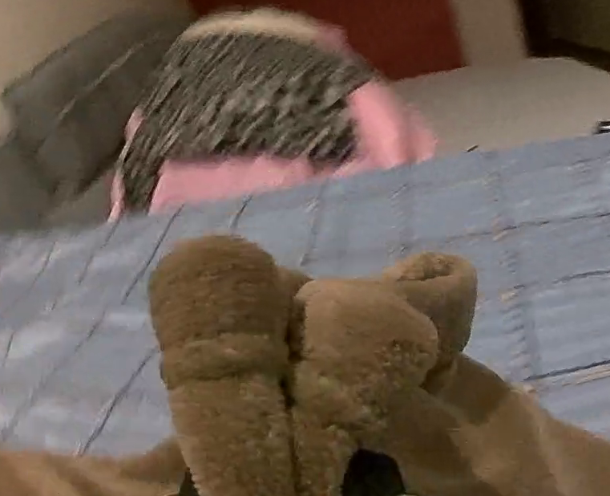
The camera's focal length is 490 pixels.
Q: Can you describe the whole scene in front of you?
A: Soft, fuzzy brown fabric is bunched up in the foreground, over a blue surface marked with lines. Behind it is a blurry pink item with a black-and-white speckled area, with dark grey shapes to the left and something red further back.
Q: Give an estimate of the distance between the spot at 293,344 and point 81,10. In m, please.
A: 2.521
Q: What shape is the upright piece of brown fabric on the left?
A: Like a thick, round-topped column
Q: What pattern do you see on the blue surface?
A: It has a checked pattern made of crossing darker lines.
